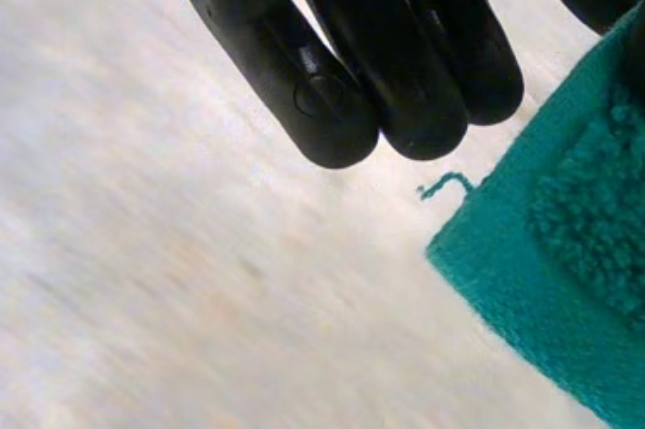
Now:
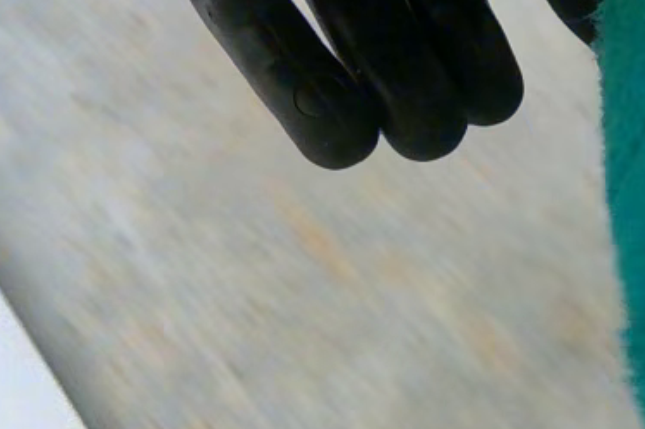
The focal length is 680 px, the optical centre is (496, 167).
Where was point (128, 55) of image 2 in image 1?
[100, 244]
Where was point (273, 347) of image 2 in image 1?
out of view
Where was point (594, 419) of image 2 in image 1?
out of view
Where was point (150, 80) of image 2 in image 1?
[118, 274]
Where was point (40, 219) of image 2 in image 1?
out of view
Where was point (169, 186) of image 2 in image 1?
[110, 397]
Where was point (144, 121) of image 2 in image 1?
[100, 318]
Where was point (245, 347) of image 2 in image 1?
out of view
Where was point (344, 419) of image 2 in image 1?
out of view
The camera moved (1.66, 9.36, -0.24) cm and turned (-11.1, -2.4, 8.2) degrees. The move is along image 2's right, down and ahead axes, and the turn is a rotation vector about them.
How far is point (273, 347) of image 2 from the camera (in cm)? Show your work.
Same point in image 1: out of view, so can't triangulate
Depth by eye ≈ 50.5 cm
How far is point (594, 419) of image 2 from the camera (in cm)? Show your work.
Same point in image 1: out of view, so can't triangulate
Depth by eye ≈ 45.2 cm
